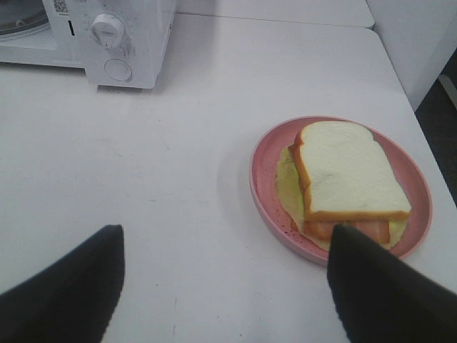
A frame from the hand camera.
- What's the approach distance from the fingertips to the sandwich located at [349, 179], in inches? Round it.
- 10 inches.
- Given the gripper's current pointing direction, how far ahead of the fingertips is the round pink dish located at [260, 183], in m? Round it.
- 0.29 meters.
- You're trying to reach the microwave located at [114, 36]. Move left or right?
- Left.
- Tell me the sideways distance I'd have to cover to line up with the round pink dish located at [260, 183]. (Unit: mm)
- Right: 44 millimeters.
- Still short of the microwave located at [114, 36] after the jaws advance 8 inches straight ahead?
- Yes.
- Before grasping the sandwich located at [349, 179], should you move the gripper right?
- Yes.
